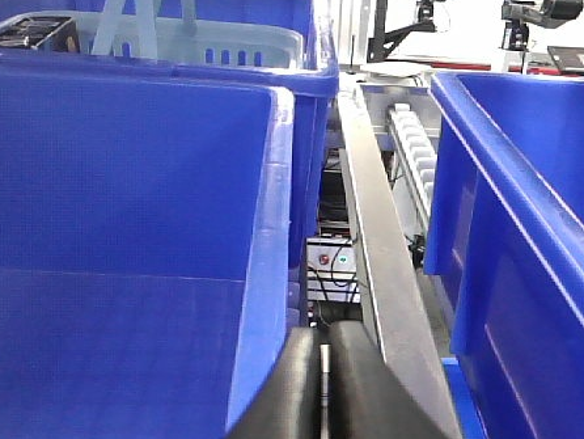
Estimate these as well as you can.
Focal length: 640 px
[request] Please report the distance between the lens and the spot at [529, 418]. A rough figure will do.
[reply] about 31 cm
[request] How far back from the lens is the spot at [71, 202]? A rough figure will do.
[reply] about 47 cm
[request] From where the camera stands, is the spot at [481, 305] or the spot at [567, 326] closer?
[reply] the spot at [567, 326]
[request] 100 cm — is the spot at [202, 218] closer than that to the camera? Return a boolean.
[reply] true
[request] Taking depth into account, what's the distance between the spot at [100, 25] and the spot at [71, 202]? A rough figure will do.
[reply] about 13 cm
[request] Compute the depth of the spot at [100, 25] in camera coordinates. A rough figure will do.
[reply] about 48 cm
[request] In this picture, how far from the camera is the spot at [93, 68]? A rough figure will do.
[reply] about 43 cm
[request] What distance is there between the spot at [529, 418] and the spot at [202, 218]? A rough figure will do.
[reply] about 26 cm
